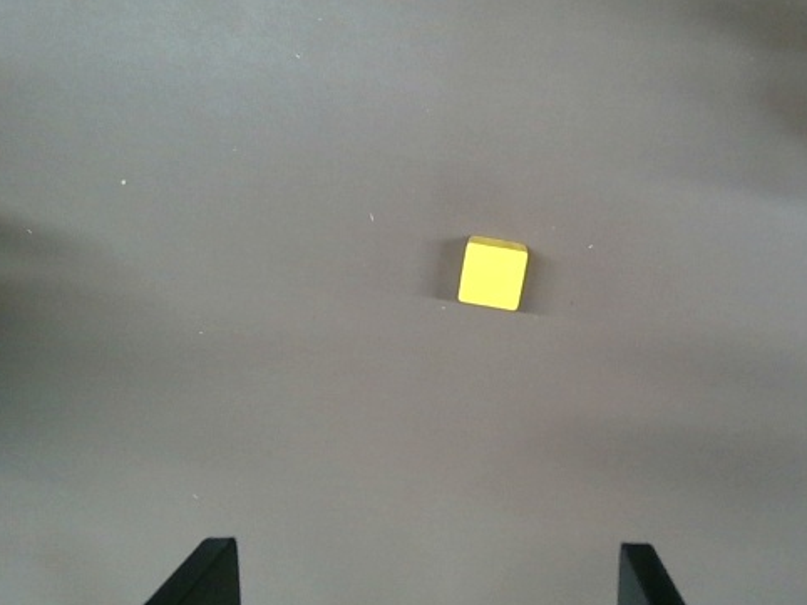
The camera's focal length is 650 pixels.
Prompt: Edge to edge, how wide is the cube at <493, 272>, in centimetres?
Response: Looks like 5.3 cm.

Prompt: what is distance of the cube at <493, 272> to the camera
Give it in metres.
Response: Roughly 0.525 m from the viewpoint.

